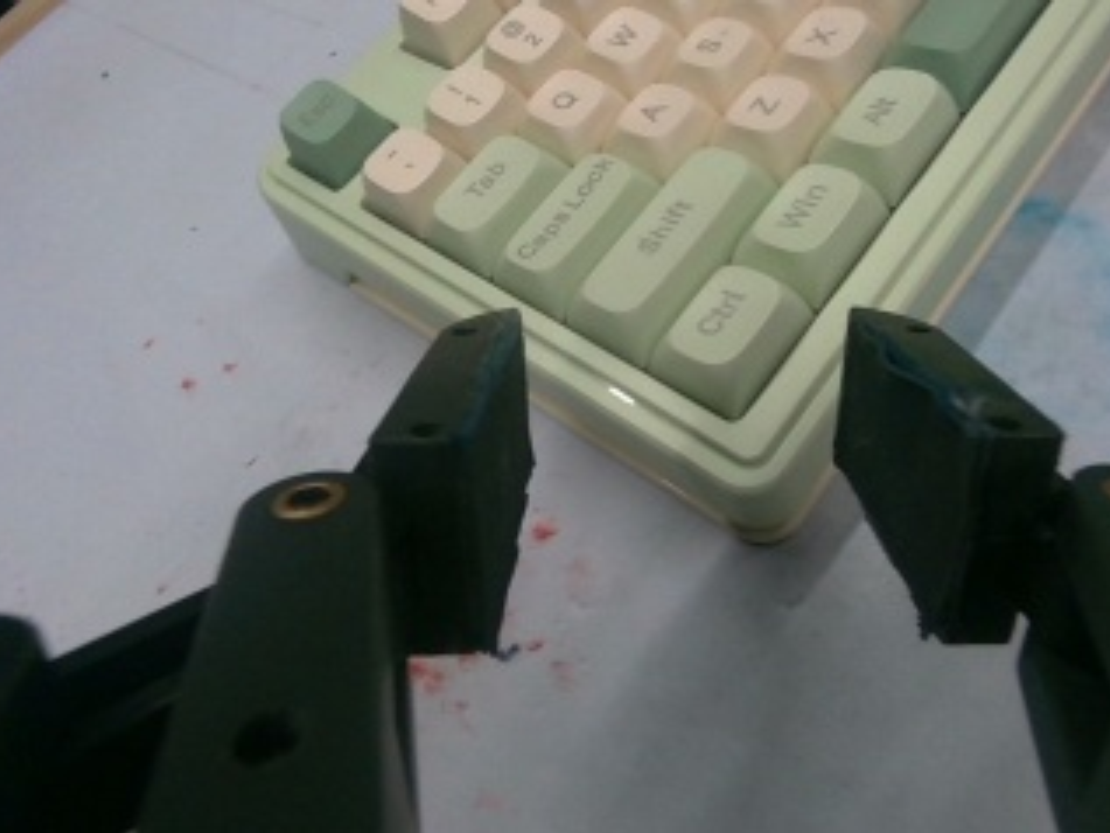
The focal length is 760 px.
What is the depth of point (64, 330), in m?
0.213
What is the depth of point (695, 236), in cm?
12.6
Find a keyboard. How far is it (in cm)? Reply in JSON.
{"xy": [674, 173], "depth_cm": 13.9}
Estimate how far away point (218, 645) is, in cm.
5.9
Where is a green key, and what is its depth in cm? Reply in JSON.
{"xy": [330, 127], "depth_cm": 15.7}
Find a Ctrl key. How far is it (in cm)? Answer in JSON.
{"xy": [740, 327], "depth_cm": 11.7}
